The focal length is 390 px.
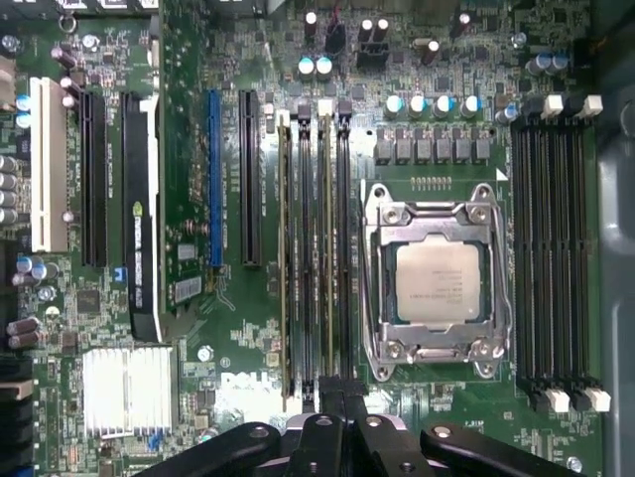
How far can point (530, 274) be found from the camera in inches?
8.12

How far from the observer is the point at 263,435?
0.104 metres

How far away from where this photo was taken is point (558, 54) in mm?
211

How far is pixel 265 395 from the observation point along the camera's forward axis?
20.6cm

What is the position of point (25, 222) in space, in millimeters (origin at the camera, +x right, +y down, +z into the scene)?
(-152, -12, 204)

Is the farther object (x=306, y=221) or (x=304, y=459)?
(x=306, y=221)

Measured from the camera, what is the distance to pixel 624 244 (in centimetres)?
19.8

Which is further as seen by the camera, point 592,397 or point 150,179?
point 592,397

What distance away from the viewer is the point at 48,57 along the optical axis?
20.6 cm

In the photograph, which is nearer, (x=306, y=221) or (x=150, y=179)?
(x=150, y=179)

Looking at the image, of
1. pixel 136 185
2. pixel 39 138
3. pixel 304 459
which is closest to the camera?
pixel 304 459

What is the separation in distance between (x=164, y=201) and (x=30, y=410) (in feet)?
0.509

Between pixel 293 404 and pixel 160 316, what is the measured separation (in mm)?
97

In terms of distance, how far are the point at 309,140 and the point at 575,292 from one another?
0.530 feet

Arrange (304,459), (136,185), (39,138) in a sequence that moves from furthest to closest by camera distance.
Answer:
1. (39,138)
2. (136,185)
3. (304,459)

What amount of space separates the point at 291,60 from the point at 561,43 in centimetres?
14.7

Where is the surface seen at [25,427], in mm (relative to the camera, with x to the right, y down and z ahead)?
(-149, 94, 200)

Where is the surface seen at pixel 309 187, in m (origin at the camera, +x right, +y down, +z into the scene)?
(-0.004, -0.030, 0.206)

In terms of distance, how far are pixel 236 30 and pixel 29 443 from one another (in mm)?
243

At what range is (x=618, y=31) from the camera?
19.2 cm

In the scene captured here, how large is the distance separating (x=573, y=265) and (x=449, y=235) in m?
0.070

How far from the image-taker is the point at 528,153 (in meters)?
0.206

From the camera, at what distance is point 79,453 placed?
204 mm
